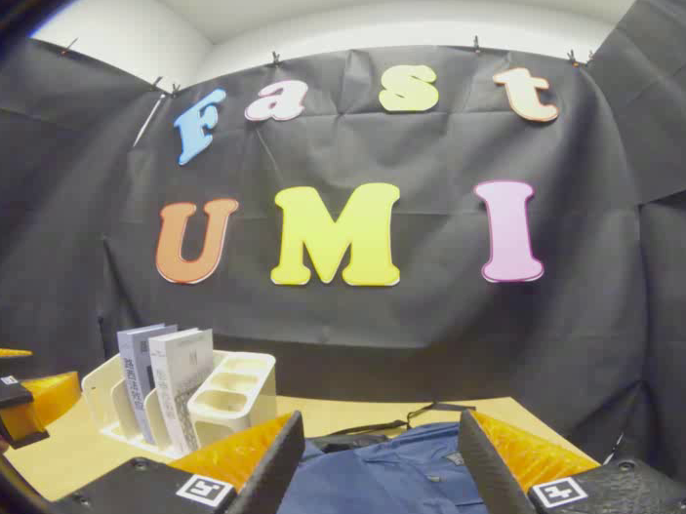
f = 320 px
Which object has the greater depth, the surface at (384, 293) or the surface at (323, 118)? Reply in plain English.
The surface at (323, 118) is further away.
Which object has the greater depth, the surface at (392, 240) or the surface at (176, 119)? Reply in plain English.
The surface at (176, 119) is further away.
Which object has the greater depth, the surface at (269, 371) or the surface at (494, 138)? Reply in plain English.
The surface at (494, 138) is further away.
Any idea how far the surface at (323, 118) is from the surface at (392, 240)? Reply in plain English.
Approximately 21.6 inches.
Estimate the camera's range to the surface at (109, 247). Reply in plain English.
Approximately 41.1 inches.
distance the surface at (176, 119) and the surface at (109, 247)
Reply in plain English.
They're about 26.9 inches apart.
